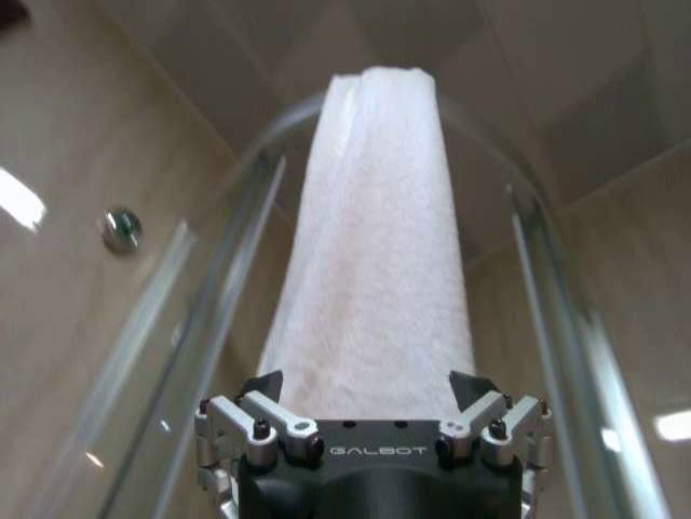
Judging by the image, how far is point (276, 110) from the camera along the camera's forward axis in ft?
3.840

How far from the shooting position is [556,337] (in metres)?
0.566

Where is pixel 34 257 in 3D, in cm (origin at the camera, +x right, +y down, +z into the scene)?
(-68.1, -1.5, 75.9)

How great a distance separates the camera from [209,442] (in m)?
0.142

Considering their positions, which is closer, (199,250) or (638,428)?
(638,428)

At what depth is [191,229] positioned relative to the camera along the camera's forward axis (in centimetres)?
101.4

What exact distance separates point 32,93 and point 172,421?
0.828 meters

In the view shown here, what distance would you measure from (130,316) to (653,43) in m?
1.372

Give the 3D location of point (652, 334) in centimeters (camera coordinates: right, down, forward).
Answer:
(68.3, 11.3, 78.0)

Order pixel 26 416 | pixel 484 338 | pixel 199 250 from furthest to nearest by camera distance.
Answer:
pixel 484 338, pixel 199 250, pixel 26 416

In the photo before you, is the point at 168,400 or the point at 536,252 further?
the point at 536,252

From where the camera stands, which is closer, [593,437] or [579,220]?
[593,437]

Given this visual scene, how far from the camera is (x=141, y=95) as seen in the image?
43.20 inches

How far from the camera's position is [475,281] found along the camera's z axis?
1313 millimetres

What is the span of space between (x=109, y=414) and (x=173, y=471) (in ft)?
1.398

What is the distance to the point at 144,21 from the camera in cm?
110.4

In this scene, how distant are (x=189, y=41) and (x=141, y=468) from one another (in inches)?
40.29

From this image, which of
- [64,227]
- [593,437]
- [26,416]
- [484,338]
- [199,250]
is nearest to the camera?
[593,437]

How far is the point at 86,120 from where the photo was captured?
944 mm

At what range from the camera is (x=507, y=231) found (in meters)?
1.216

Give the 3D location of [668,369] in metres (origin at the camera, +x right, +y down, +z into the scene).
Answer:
(0.672, 0.160, 0.730)

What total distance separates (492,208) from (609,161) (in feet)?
1.085

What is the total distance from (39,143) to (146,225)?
0.263 metres
